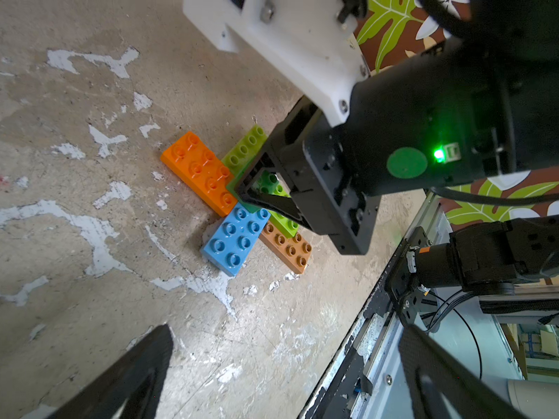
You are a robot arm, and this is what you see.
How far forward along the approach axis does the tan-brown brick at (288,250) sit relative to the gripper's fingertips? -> 12.4 cm
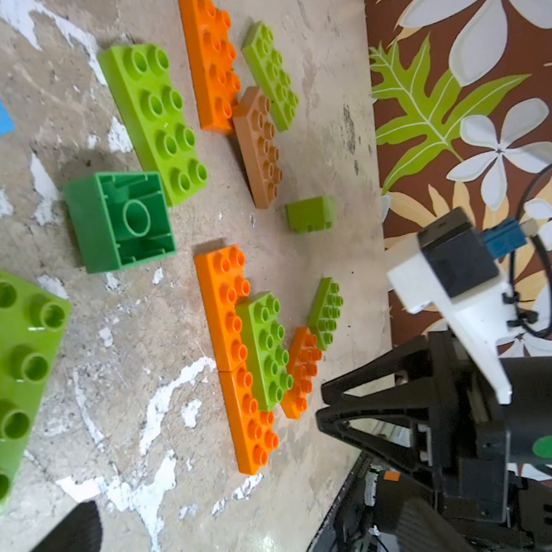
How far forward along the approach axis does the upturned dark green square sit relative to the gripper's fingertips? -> 7.5 cm
